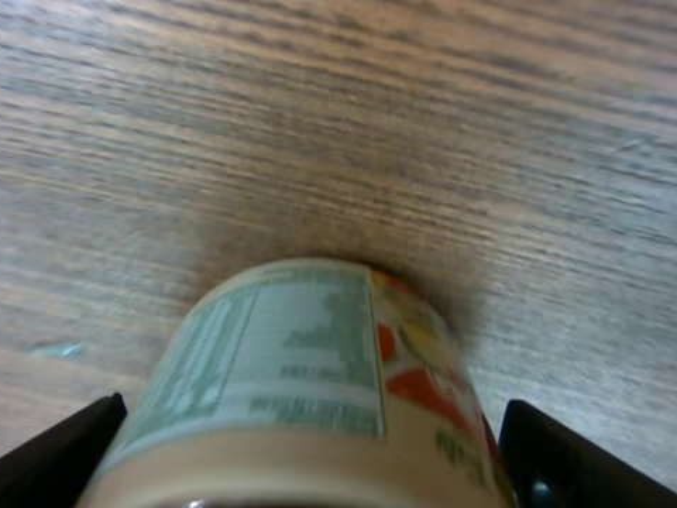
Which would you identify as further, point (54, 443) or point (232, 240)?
point (232, 240)

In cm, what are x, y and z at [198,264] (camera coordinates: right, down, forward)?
(-3.1, 0.2, 10.0)

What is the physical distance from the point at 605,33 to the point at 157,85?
3.17 inches

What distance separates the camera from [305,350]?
0.229ft

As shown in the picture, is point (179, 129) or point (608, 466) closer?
point (608, 466)

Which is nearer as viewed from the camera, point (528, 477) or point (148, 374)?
point (528, 477)

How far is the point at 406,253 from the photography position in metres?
0.10

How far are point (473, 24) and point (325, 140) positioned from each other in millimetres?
33

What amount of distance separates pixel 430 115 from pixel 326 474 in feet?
0.21

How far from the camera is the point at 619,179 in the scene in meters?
0.09

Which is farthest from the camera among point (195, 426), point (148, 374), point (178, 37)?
point (148, 374)

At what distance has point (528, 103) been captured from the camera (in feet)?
0.28

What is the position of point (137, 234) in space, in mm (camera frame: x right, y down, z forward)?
(-44, -4, 97)

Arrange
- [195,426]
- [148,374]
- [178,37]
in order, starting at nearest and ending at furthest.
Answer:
[195,426], [178,37], [148,374]

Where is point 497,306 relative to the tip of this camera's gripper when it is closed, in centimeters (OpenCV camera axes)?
(4.1, -2.3, 0.9)

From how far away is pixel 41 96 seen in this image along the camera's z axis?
0.280ft

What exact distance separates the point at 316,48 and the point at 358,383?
0.06 metres

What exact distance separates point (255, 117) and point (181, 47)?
0.060 feet

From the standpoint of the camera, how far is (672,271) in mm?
99

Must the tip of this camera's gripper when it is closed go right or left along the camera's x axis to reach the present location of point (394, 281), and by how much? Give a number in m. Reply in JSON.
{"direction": "right", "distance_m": 0.017}

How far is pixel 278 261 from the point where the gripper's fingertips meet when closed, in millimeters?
34

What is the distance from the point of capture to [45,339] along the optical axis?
10.9 cm

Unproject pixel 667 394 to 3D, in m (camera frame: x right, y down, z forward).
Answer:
(0.078, 0.033, 0.112)

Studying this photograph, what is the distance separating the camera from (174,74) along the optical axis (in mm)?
84

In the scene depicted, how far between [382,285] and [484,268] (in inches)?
0.92

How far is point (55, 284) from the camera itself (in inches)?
4.04

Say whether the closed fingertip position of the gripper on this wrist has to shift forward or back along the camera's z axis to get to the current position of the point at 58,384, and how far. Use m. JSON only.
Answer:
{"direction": "forward", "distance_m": 0.020}
